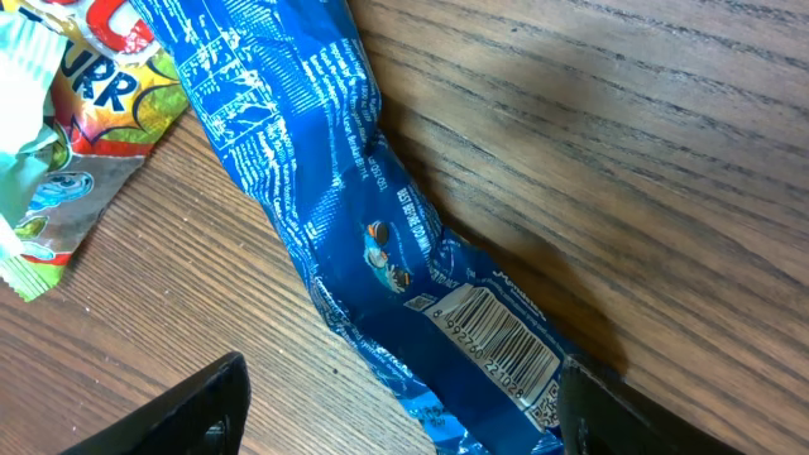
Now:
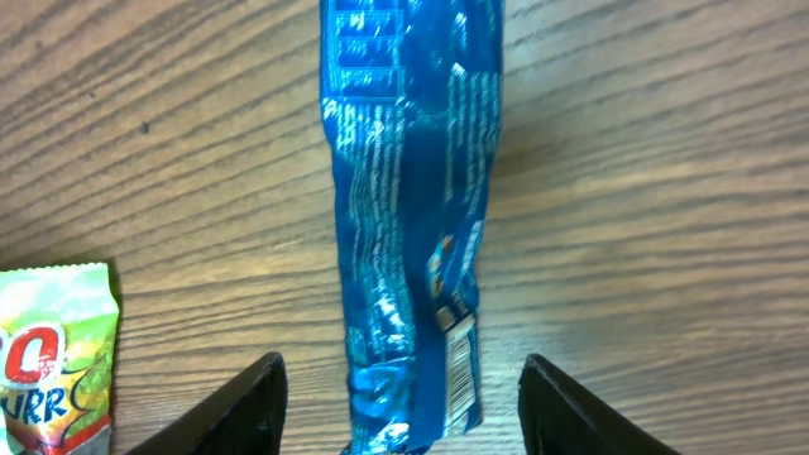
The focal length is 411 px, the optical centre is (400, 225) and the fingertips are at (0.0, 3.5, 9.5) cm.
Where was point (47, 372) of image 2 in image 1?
[133, 49]
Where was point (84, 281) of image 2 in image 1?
out of view
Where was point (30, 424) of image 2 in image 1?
[78, 94]
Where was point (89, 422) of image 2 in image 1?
[131, 140]
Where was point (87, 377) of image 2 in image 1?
[166, 90]
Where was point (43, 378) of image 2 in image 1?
[125, 54]
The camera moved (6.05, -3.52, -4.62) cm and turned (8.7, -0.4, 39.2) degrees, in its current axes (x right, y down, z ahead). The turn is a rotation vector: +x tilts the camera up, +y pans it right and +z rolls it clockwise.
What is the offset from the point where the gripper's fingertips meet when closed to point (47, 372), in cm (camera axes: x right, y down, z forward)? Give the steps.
Match in image 1: (133, 49)
Lens distortion: small
Without the rotation = (133, 49) rotated by (-8.7, 0.4, -39.2) degrees = (112, 313)
Parallax in x = 112 − 47 = 65 px
Pixels from centre = 112 − 400 = -288 px
Depth = (focal length × move right − pixels from centre × move ahead) ÷ parallax = (411 × 6.05 − (-288) × (-4.62)) ÷ 65 = (2486.55 − 1330.56) ÷ 65 = 1155.99 ÷ 65 = 17.8 cm
Right of the camera ≈ -15.5 cm
Down from the camera ≈ 6.4 cm
From the fingertips = (right, down, depth) − fingertips = (-15.5, 6.4, 17.8) − (0.0, 3.5, 9.5) = (-15.5, 2.9, 8.3) cm
Is that point where the fingertips would close? no
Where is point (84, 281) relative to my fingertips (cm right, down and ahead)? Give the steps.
Match in image 1: out of view, so can't triangulate
Depth by eye ≈ 17.7 cm
Right of the camera ≈ -13.8 cm
Down from the camera ≈ 2.4 cm
From the fingertips = (right, down, depth) − fingertips = (-13.8, 2.4, 17.7) − (0.0, 3.5, 9.5) = (-13.8, -1.1, 8.2) cm
Is that point where the fingertips would close? no
